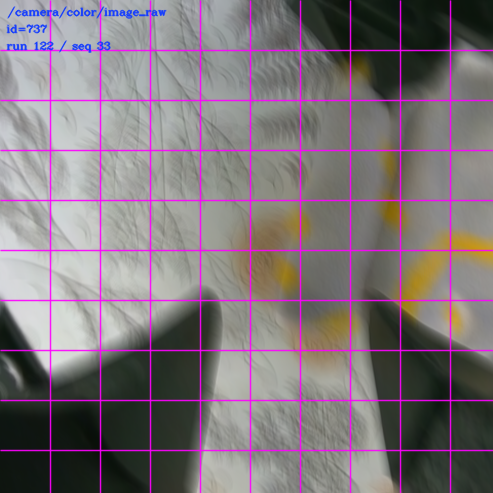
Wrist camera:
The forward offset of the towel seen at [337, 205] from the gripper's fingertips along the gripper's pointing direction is 0.041 metres.
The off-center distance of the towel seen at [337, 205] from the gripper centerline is 0.018 metres to the right.
